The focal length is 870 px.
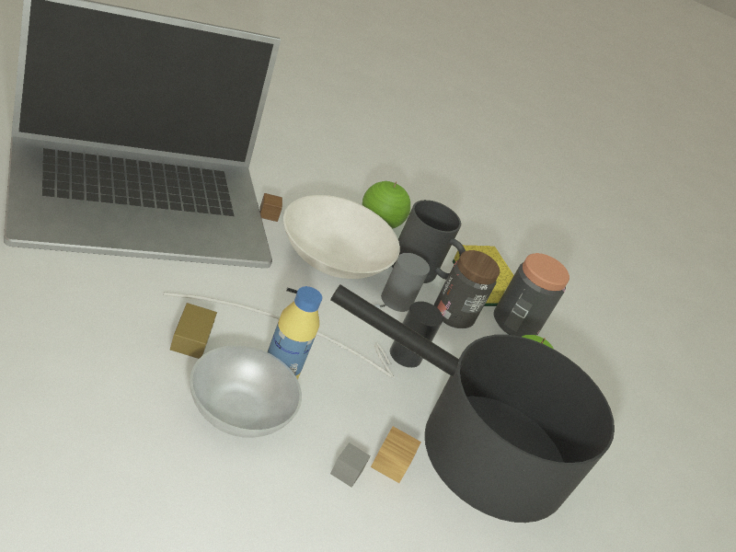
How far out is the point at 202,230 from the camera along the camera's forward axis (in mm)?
1217

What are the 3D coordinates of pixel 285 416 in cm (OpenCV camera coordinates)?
(-9.4, 16.1, 99.5)

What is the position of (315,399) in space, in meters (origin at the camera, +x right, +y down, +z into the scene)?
(-0.065, 0.151, 1.060)

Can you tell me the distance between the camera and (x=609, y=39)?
251.8 centimetres

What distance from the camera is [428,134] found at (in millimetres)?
1689

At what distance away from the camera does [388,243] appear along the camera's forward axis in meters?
1.303

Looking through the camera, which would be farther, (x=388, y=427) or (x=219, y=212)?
(x=219, y=212)

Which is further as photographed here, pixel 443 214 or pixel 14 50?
pixel 14 50

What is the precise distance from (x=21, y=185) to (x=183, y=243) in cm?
22.7

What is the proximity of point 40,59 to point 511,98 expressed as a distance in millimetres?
1092

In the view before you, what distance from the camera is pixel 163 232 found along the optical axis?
3.892 feet

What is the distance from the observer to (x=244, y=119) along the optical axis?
1.324m

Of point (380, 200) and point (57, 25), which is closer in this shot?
point (57, 25)

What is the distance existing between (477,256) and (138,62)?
0.551m

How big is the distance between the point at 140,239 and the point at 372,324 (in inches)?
14.11

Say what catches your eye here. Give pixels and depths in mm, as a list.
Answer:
- box (193, 330): 1042 mm
- jar (467, 289): 1207 mm
- mug (429, 237): 1258 mm
- bowl (245, 391): 1027 mm

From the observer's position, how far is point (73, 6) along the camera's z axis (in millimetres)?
1159

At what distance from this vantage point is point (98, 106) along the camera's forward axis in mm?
1248
